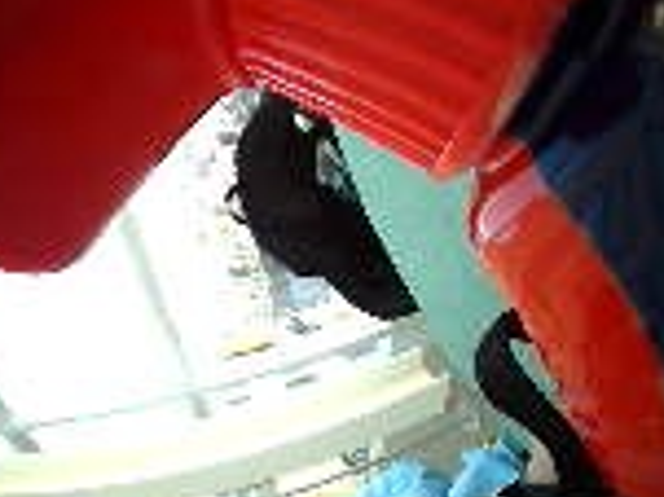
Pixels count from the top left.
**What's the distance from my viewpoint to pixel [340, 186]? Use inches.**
27.9 inches

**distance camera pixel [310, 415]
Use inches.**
53.9 inches

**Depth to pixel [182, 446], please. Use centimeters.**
122.7 centimeters

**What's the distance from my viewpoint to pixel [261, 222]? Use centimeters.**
72.8 centimeters

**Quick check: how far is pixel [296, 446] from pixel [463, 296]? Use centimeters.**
122.5 centimeters

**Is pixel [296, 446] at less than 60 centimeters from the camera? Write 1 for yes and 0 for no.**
0

